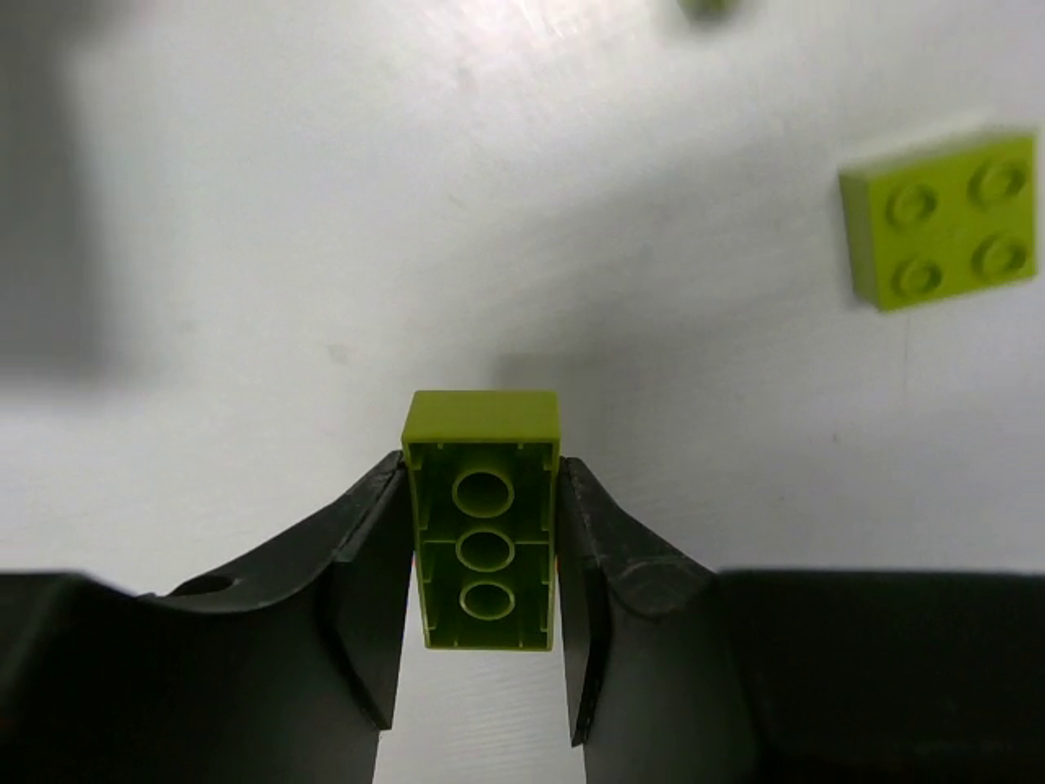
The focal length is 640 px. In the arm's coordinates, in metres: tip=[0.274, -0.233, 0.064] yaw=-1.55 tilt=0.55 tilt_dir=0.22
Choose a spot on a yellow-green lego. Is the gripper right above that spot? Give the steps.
Yellow-green lego: pixel (480, 449)
Going straight down, the gripper lands at: (487, 470)
Gap right in the image ≈ 0.000 m
Gap up in the image ≈ 0.009 m
Image right, in the arm's axes = (cos(yaw), sin(yaw)) = (cos(-1.55), sin(-1.55)) = (0.021, -1.000)
Image up, in the arm's axes = (-sin(yaw), cos(yaw)) = (1.000, 0.021)
Move = gap right × image right + gap up × image up = 0.000 × (0.021, -1.000) + 0.009 × (1.000, 0.021) = (0.009, 0.000) m
Goal = tip + move = (0.274, -0.233) + (0.009, 0.000) = (0.283, -0.233) m
Length of the move = √(0.009² + 0.000²) = 0.009 m
Lined up (within 0.02 m)? 0.009 < 0.02, so yes
